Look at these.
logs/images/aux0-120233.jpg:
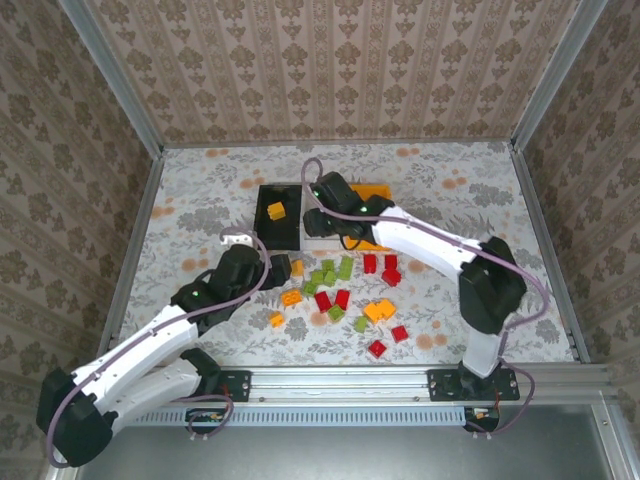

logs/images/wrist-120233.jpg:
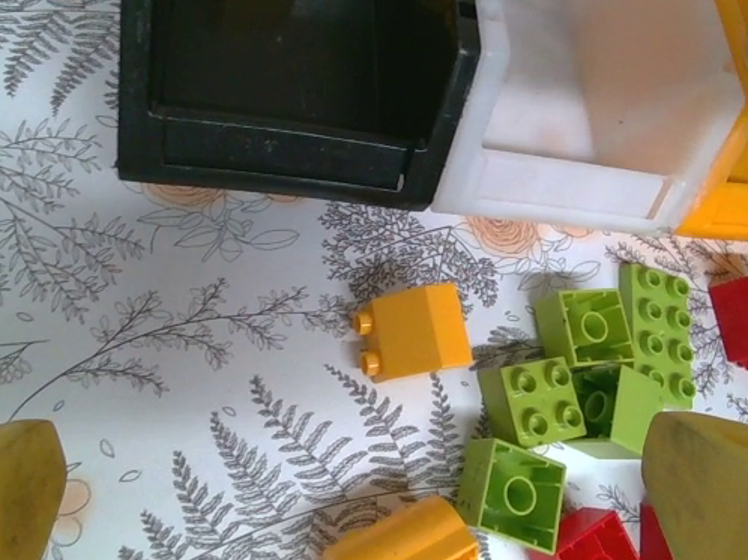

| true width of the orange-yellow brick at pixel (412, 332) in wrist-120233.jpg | 4.2 centimetres. |
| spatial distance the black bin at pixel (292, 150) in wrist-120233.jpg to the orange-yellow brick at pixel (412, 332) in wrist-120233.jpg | 8.1 centimetres. |
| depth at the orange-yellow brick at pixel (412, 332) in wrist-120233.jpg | 21.9 centimetres. |
